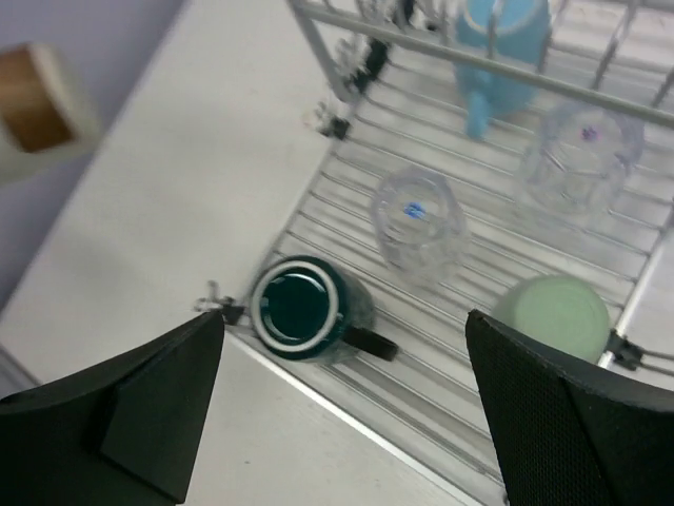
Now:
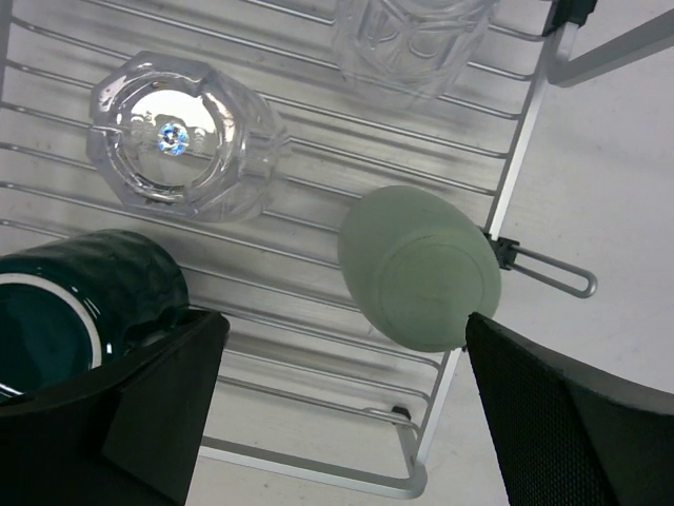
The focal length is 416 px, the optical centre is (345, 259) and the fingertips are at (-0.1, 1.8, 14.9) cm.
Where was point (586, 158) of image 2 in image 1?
out of view
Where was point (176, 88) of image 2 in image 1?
[423, 186]
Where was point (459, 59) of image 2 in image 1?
[600, 202]
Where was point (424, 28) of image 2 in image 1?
[575, 174]
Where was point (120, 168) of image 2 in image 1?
[382, 219]
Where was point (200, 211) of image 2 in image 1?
[412, 254]
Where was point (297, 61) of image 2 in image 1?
[487, 195]
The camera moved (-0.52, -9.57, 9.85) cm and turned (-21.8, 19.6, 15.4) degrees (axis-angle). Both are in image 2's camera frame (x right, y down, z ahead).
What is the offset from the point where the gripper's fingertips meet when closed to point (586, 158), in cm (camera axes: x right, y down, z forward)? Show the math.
Same point in image 1: out of view, so can't triangulate
Depth by eye ≈ 30.2 cm
Right of the camera ≈ 17.7 cm
Down from the camera ≈ -7.4 cm
From the fingertips = (right, down, depth) − fingertips = (17.7, -7.4, 30.2) − (-0.1, 1.8, 14.9) = (17.8, -9.2, 15.3) cm
Between the fingers? no
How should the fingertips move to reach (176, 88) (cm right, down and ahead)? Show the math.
Same point in image 1: (423, 186)
Lens distortion: small
Without the rotation = (423, 186) rotated by (21.8, -19.6, -15.4) degrees = (230, 0)
Parallax in y = 0 − 88 = -88 px
Pixels from centre = 0 − 259 = -259 px
Depth = (focal length × move down − pixels from centre × move ahead) / parallax = (416 × (-9.57) − (-259) × 9.85) / (-88) = (-3981.12 − (-2551.15)) / (-88) = -1429.97 / (-88) = 16.2 cm
Right of the camera ≈ -6.7 cm
Down from the camera ≈ -6.8 cm
From the fingertips = (right, down, depth) − fingertips = (-6.7, -6.8, 16.2) − (-0.1, 1.8, 14.9) = (-6.6, -8.6, 1.3) cm
Between the fingers? no
